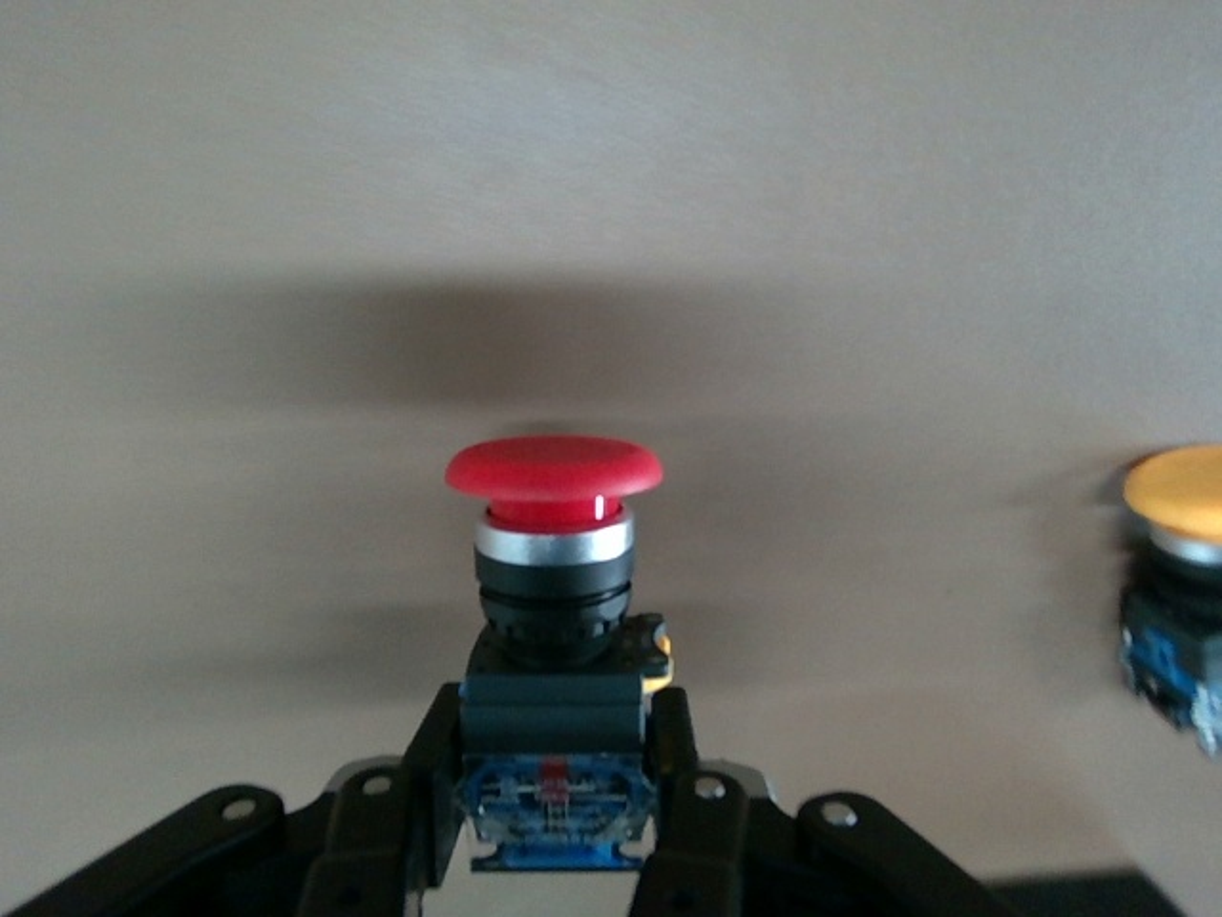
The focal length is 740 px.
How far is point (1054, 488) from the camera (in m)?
0.203
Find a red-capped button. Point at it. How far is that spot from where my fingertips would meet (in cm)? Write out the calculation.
Where the fingertips would meet: at (567, 730), depth ≈ 16.4 cm
Red-capped button: at (541, 482), depth ≈ 13.4 cm
Ahead = object depth − fingertip depth = 13.4 − 16.4 = -3.0 cm
Right of the fingertips ≈ -0.3 cm
Down from the fingertips ≈ -5.6 cm
Distance = √(ahead² + right² + down²) = √((-3.0)² + (-0.3)² + (-5.6)²) = 6.4 cm
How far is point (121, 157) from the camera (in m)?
0.155
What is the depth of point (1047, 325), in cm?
18.9
